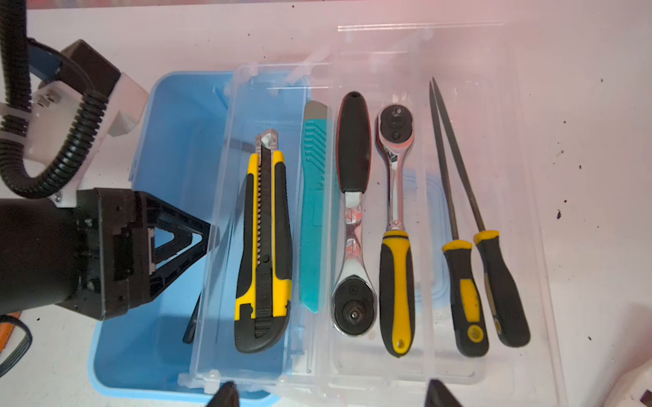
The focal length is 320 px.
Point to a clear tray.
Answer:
(216, 328)

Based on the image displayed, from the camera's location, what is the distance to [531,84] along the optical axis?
35.4 centimetres

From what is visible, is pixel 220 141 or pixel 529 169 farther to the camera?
pixel 220 141

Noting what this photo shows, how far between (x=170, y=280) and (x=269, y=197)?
0.087m

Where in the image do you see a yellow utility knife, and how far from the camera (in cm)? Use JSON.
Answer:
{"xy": [265, 251], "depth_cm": 23.1}

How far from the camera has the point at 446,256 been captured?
0.192m

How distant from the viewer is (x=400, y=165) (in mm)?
207

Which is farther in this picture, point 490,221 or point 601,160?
point 601,160

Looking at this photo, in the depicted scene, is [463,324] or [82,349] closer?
[463,324]

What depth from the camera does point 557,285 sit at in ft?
0.928

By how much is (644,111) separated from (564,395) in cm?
28.0

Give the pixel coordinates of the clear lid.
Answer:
[528,378]

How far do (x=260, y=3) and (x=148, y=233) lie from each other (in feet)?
1.179

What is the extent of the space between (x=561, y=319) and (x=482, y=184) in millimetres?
164

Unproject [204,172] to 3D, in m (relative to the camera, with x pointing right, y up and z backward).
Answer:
(-0.137, 0.032, -0.357)

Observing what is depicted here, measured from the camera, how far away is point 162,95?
1.039ft

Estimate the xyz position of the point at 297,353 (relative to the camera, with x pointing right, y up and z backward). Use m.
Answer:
(-0.021, -0.102, -0.225)

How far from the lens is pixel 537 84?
0.352 m

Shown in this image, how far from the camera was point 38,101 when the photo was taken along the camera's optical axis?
176 mm

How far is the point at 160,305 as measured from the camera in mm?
311
